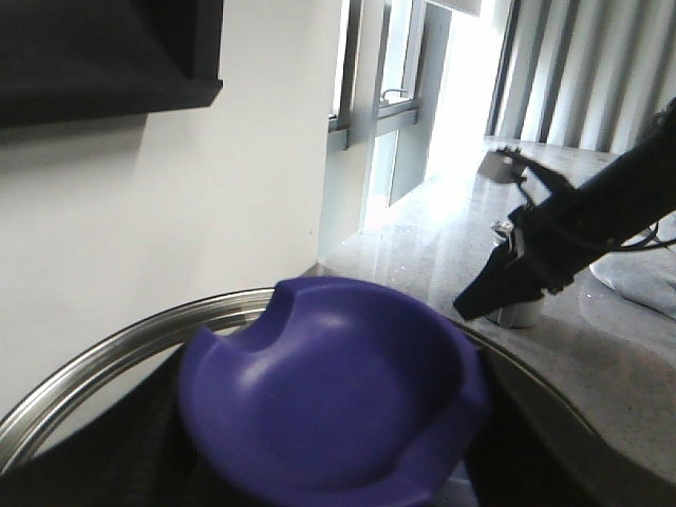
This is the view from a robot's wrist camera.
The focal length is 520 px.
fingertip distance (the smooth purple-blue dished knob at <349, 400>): 2.0 centimetres
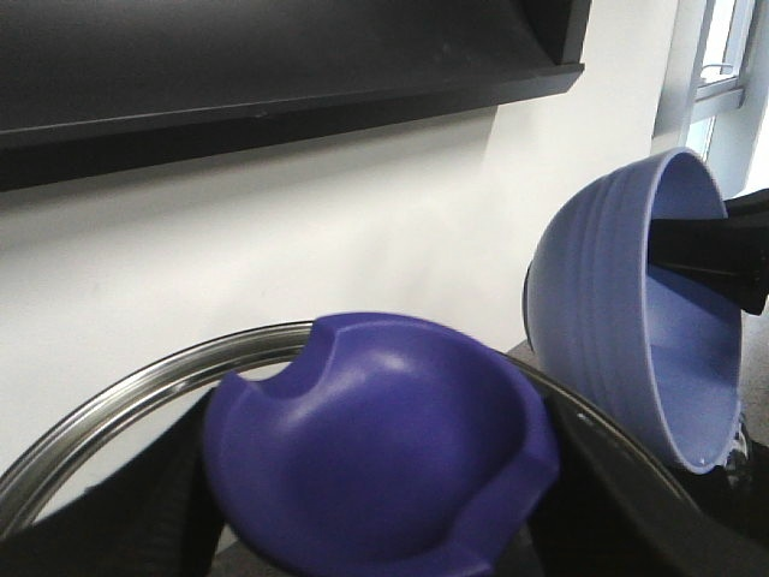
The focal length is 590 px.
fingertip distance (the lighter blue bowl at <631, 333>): 14.5 centimetres
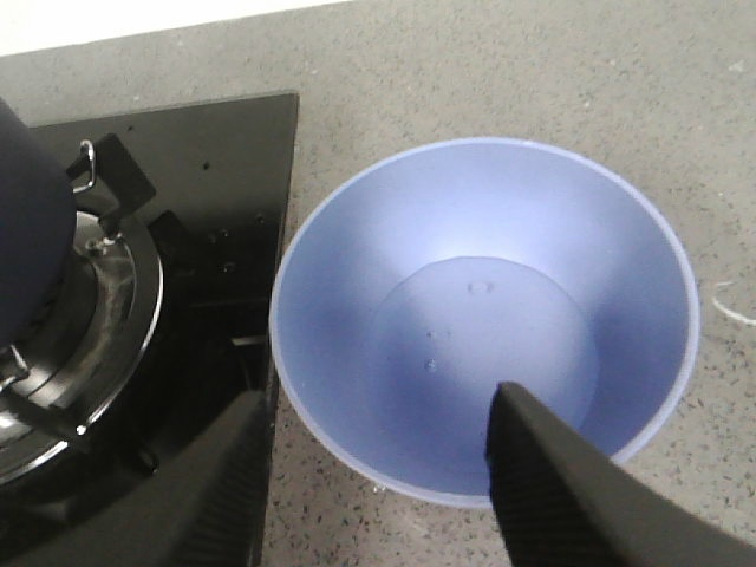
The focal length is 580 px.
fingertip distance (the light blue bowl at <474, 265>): 17.6 centimetres
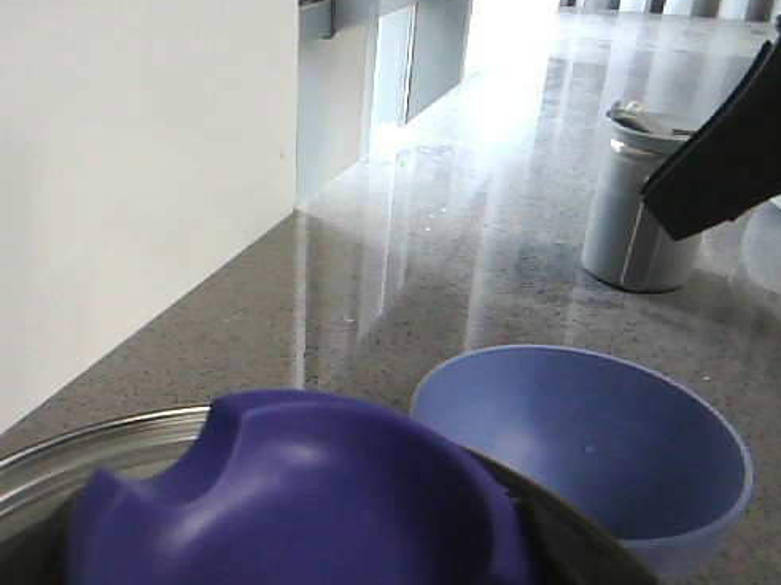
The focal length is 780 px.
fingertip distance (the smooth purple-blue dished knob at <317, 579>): 1.8 centimetres
